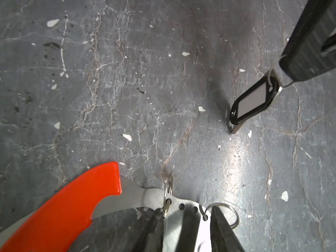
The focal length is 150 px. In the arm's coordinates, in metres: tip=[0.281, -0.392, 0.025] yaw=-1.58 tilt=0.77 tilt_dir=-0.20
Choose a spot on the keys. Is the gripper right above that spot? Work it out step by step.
Keys: at (253, 102)
Spot straight below the gripper: (182, 214)
Gap right in the picture ≈ 0.044 m
Gap up in the picture ≈ 0.067 m
Picture right, in the arm's axes = (cos(yaw), sin(yaw)) = (cos(-1.58), sin(-1.58)) = (-0.009, -1.000)
Picture up, in the arm's axes = (-sin(yaw), cos(yaw)) = (1.000, -0.009)
Move = gap right × picture right + gap up × picture up = 0.044 × (-0.009, -1.000) + 0.067 × (1.000, -0.009) = (0.067, -0.045) m
New position = tip + move = (0.281, -0.392) + (0.067, -0.045) = (0.348, -0.437) m
Distance to move = √(0.067² + (-0.045)²) = 0.081 m
Lined up (within 0.02 m)? 0.081 ≥ 0.02, so no
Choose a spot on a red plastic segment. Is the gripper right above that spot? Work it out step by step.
Red plastic segment: at (62, 214)
Spot straight below the gripper: (182, 214)
Gap right in the picture ≈ -0.070 m
Gap up in the picture ≈ 0.004 m
Picture right, in the arm's axes = (cos(yaw), sin(yaw)) = (cos(-1.58), sin(-1.58)) = (-0.009, -1.000)
Picture up, in the arm's axes = (-sin(yaw), cos(yaw)) = (1.000, -0.009)
Move = gap right × picture right + gap up × picture up = -0.070 × (-0.009, -1.000) + 0.004 × (1.000, -0.009) = (0.005, 0.070) m
New position = tip + move = (0.281, -0.392) + (0.005, 0.070) = (0.286, -0.322) m
Distance to move = √(0.005² + 0.070²) = 0.070 m
Lined up (within 0.02 m)? 0.070 ≥ 0.02, so no
